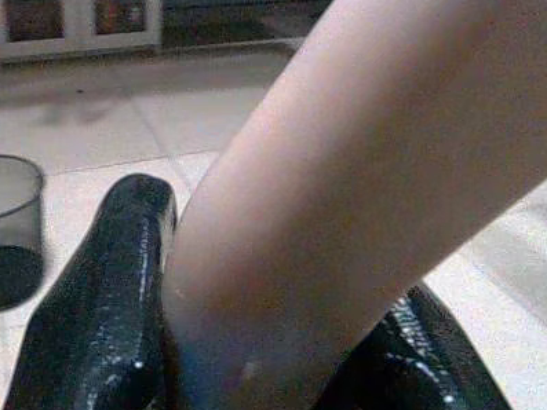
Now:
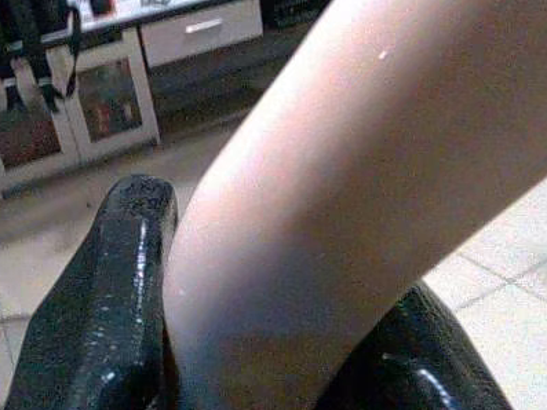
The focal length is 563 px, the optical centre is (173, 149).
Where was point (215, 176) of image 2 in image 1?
on the gripper
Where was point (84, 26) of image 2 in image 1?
out of view
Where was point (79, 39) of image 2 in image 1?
out of view
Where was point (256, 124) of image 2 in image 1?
on the gripper
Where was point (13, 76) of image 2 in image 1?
out of view
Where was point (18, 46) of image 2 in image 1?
out of view
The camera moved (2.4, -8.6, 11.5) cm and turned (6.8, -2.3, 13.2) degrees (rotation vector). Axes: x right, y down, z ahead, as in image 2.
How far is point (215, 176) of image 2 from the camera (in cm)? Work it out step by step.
Same point in image 1: it moves with the camera, so can't triangulate
Estimated depth ≈ 6.1 cm
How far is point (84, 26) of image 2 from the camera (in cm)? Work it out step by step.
Same point in image 1: out of view, so can't triangulate
Estimated depth ≈ 131.6 cm
